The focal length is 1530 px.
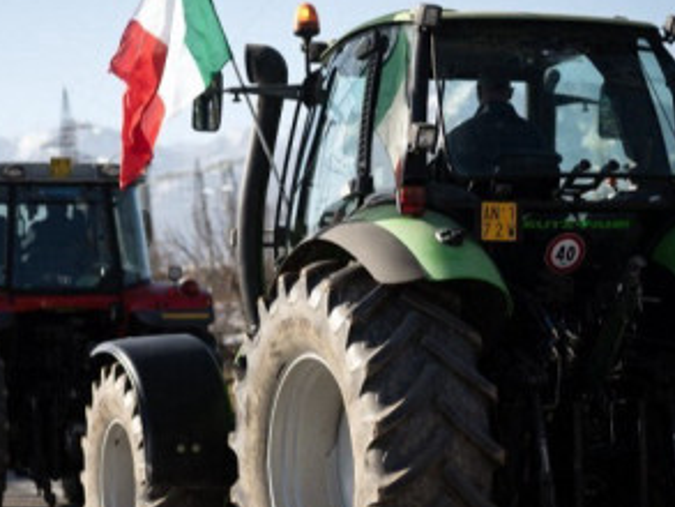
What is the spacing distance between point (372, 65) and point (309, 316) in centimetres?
131

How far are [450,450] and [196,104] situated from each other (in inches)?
104

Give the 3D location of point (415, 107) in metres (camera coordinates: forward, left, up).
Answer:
(6.30, -0.32, 0.60)

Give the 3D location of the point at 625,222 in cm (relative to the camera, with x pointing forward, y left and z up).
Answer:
(639, -118, 13)

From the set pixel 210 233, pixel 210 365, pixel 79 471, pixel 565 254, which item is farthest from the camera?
pixel 210 233

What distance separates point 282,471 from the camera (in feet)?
21.1

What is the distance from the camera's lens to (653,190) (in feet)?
21.4

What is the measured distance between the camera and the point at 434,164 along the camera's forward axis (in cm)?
627

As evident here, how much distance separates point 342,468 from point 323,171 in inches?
58.9

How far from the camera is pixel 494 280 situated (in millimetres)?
5592

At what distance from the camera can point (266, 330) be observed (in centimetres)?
634

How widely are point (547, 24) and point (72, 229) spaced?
641 centimetres

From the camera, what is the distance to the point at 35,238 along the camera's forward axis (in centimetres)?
1213

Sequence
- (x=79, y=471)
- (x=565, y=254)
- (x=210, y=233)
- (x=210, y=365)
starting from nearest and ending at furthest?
(x=565, y=254) → (x=210, y=365) → (x=79, y=471) → (x=210, y=233)

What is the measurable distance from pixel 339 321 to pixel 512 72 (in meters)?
1.59

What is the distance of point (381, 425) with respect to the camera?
17.9 ft

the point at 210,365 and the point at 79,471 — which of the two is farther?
the point at 79,471

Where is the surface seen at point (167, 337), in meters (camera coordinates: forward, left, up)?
(8.03, 0.90, -0.44)

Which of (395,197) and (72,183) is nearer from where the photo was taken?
(395,197)

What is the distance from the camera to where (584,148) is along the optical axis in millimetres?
6658

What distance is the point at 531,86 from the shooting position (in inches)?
267

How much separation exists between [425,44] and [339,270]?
1.07 m

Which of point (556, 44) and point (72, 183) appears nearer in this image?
point (556, 44)
